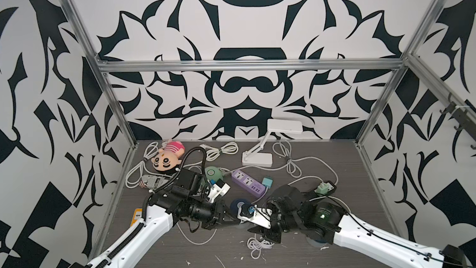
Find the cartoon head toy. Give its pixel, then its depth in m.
(170, 153), 1.068 m
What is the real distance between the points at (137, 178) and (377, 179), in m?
1.105
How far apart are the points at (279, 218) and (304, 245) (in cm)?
34.1
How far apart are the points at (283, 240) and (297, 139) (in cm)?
57.2
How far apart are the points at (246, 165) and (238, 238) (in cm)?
33.9
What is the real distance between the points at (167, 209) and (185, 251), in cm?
40.1
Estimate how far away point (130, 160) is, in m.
1.203
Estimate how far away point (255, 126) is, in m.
1.195
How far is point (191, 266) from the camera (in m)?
0.845
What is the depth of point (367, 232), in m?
0.487
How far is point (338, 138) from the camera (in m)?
1.250
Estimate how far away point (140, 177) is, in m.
1.061
